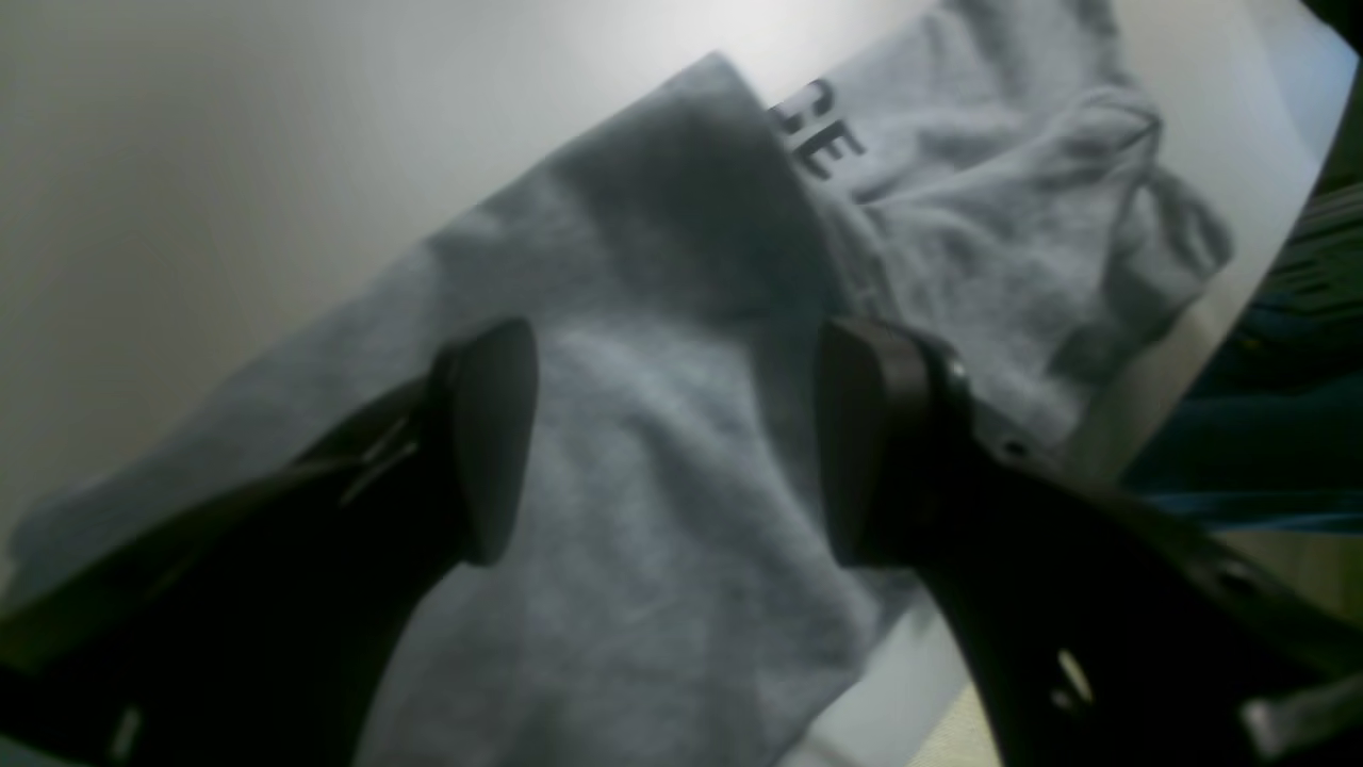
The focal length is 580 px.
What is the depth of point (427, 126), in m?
0.200
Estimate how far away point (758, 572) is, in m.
0.193
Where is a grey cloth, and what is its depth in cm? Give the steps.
Location: (664, 630)
Edge pixels: (485, 202), (830, 699)
Size in pixels = sqrt((830 - 485)^2 + (699 - 202)^2) = 605 px
Real size ≈ 19.7 cm
Distance from the camera = focal length * real size / size in pixels = 580 * 19.7 / 605 = 18.9 cm
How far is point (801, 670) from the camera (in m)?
0.194
